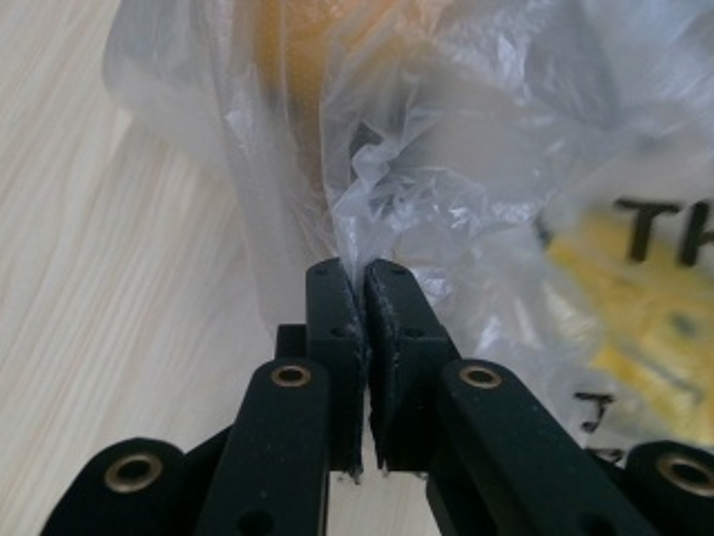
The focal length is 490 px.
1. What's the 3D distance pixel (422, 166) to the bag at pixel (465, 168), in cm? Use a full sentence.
A string stretched from pixel (422, 166) to the bag at pixel (465, 168) would measure 1.6 centimeters.
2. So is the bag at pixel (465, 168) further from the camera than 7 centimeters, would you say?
Yes.
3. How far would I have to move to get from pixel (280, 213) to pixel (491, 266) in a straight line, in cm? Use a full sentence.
Between pixel (280, 213) and pixel (491, 266), the distance is 7.5 centimeters.
